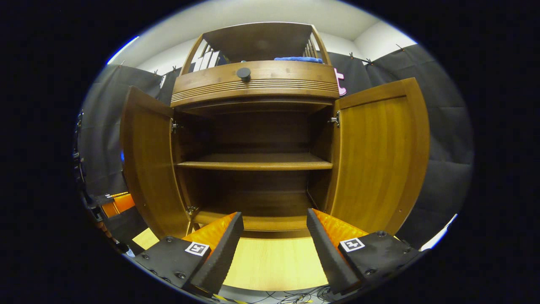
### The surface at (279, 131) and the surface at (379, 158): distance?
~65.1 centimetres

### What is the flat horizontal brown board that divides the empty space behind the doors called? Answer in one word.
Shelf

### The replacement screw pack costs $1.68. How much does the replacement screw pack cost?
The replacement screw pack costs $1.68.

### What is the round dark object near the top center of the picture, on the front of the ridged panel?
It is a knob for pulling the drawer open.

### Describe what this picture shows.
A fisheye view shows a wooden piece of furniture with its two doors wide open and empty shelves inside, with a gripper's black and orange fingers in the foreground.

